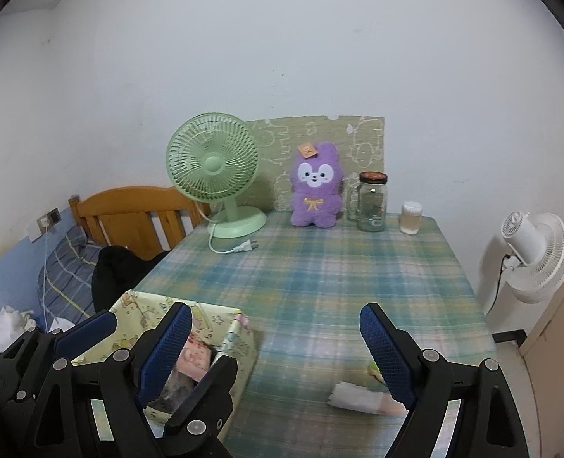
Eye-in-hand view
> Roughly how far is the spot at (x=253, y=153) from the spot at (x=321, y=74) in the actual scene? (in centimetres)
~29.2 centimetres
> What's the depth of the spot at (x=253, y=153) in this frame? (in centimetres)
The depth is 51.8 centimetres.
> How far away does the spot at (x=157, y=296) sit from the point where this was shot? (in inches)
It's roughly 11.3 inches from the lens.
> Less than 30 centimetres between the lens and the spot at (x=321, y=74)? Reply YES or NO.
NO
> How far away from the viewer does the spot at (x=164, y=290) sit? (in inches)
17.6 inches from the camera.
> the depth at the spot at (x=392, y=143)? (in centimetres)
Looks like 57.1 centimetres.
